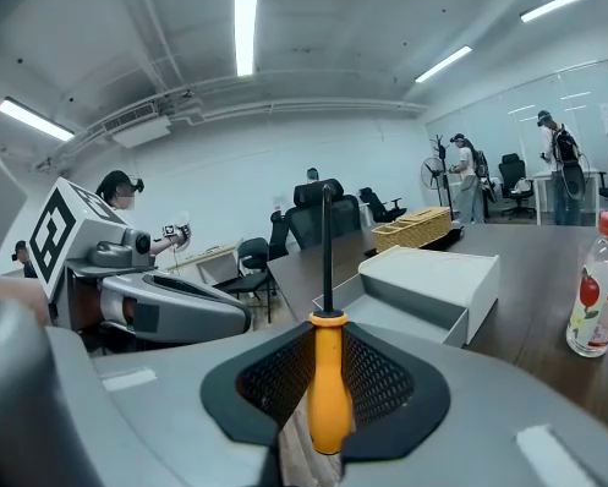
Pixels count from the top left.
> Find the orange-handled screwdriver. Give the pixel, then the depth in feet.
(329, 390), 0.3 feet
